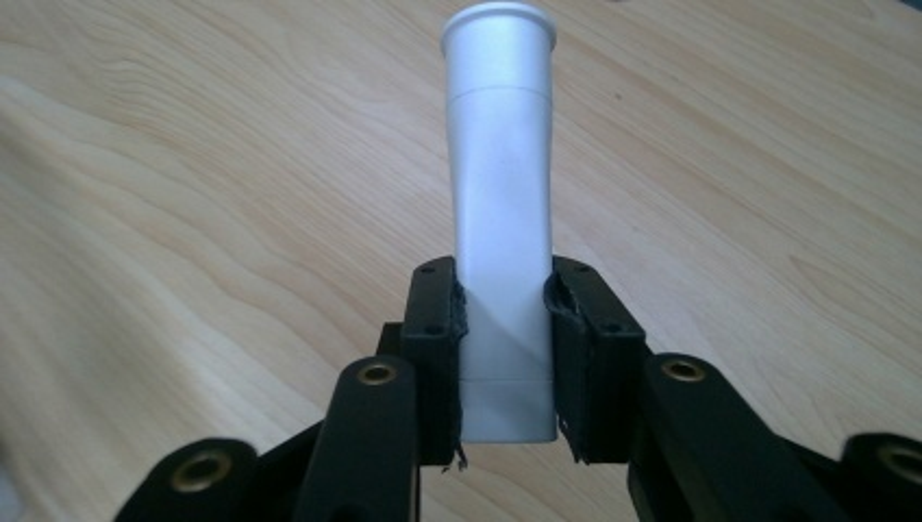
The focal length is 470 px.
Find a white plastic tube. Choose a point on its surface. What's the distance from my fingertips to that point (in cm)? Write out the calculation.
Where the fingertips would meet: pixel (497, 288), depth ≈ 11.2 cm
White plastic tube: pixel (481, 142), depth ≈ 8.6 cm
Forward = object depth − fingertip depth = 8.6 − 11.2 = -2.6 cm
Right of the fingertips ≈ -0.5 cm
Down from the fingertips ≈ -2.8 cm
Total distance = √(forward² + right² + down²) = √((-2.6)² + (-0.5)² + (-2.8)²) = 3.9 cm
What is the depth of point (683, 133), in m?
0.251
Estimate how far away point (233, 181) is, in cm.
24.0
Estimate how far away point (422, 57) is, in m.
0.267
